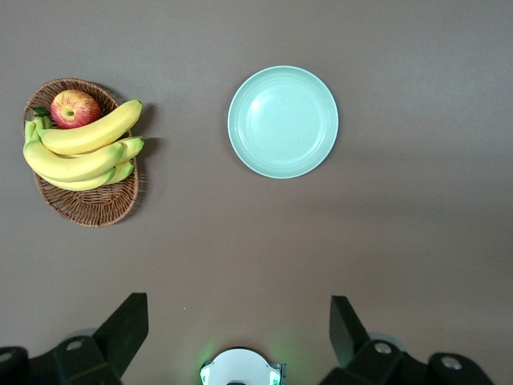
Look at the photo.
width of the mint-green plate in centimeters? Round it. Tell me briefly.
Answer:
Looks like 20 cm.
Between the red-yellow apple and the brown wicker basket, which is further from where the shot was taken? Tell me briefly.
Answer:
The brown wicker basket.
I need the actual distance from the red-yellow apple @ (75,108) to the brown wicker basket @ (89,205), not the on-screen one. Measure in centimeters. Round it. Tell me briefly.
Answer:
Close to 20 cm.
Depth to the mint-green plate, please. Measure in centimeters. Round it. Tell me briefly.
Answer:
Around 58 cm.
